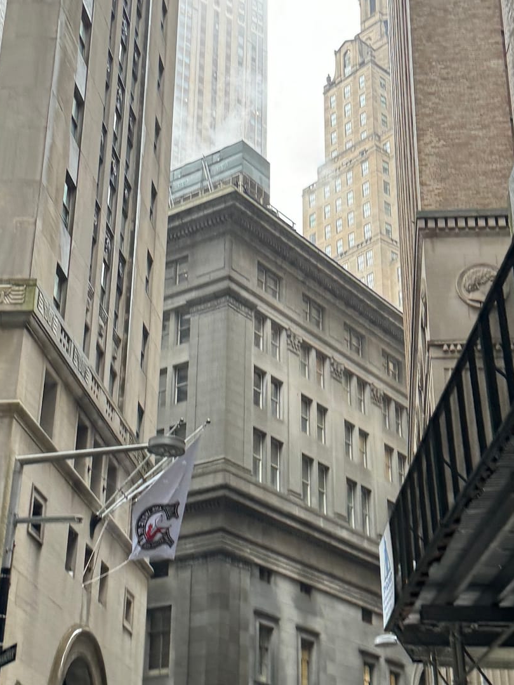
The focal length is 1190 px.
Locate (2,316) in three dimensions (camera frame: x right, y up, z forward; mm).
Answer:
(-7259, 755, 33628)

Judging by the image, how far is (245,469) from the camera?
64.0 meters

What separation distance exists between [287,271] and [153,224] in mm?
19464

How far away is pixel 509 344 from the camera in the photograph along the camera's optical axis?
11.7 metres

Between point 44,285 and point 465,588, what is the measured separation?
22.8 m

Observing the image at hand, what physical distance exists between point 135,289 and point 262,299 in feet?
70.5

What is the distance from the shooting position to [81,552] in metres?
39.1

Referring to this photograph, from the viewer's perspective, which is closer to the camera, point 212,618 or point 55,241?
point 55,241

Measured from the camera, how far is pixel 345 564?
228ft

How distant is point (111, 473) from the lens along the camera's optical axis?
145 ft

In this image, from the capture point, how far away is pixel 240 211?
6907cm

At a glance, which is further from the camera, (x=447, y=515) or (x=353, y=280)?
(x=353, y=280)

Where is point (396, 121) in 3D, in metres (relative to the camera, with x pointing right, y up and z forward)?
(7.60, 12.11, 65.01)

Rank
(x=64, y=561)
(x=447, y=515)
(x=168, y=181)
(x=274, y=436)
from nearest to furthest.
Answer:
(x=447, y=515) < (x=64, y=561) < (x=168, y=181) < (x=274, y=436)

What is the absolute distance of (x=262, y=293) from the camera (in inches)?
2768

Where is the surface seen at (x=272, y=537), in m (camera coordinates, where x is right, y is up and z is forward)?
(0.82, -10.58, 64.68)

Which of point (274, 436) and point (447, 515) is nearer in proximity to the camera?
point (447, 515)

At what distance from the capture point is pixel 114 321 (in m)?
45.7

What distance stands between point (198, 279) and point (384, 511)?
1971 cm

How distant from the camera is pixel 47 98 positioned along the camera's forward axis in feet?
122

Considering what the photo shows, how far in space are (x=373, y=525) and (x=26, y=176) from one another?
4479 centimetres

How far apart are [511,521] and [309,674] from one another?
178 feet

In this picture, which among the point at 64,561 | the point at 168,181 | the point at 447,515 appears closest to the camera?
the point at 447,515
